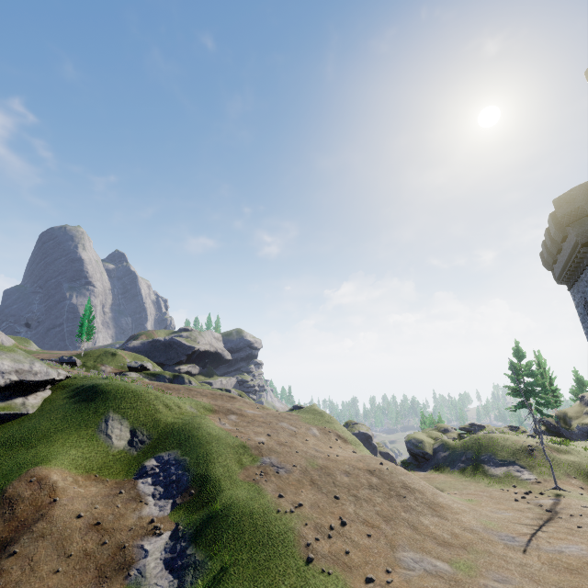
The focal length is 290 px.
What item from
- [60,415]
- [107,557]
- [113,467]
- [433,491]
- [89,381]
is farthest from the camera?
[89,381]

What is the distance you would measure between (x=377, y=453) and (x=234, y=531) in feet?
141

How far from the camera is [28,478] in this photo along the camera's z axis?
54.2ft

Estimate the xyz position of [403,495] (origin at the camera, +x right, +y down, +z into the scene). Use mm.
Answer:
(6179, 11350, 16547)

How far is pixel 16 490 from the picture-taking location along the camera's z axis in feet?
51.8

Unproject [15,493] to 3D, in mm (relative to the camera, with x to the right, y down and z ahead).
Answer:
(-14790, 10599, 15594)

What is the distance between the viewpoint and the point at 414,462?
3388 centimetres

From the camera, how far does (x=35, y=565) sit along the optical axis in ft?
40.3

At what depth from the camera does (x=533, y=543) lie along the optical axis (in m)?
13.0

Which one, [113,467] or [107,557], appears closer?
[107,557]

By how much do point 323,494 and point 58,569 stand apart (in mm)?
12230

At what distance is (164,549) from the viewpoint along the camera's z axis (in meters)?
13.3

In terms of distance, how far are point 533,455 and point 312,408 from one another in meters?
20.0

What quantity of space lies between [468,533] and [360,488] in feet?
17.6

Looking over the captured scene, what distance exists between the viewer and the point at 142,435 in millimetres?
23047

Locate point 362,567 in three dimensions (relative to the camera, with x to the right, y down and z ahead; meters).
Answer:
(2.72, 10.87, 11.70)

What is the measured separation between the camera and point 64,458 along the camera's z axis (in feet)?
61.9

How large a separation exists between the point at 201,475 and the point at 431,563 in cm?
1280

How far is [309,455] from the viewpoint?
825 inches

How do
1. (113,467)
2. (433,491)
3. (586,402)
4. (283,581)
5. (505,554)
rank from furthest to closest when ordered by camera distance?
1. (586,402)
2. (113,467)
3. (433,491)
4. (505,554)
5. (283,581)

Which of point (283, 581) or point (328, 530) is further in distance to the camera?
point (328, 530)

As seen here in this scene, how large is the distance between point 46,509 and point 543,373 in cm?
5724
